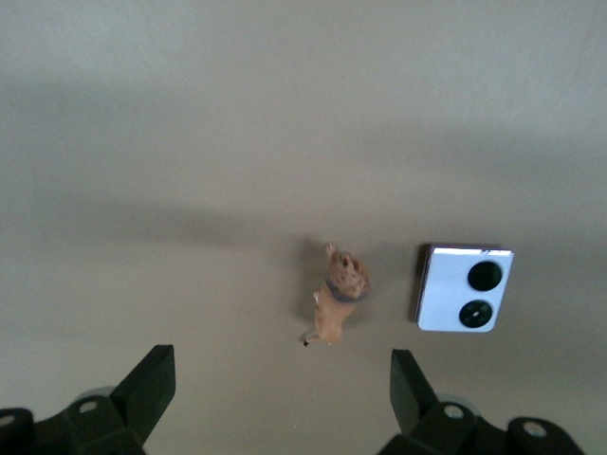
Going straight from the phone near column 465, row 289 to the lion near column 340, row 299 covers 12.5 centimeters.
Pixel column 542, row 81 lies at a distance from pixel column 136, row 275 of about 38.0 centimeters.
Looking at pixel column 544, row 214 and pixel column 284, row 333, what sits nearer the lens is pixel column 544, row 214.
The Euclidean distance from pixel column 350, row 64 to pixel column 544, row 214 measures 21.1 centimeters.
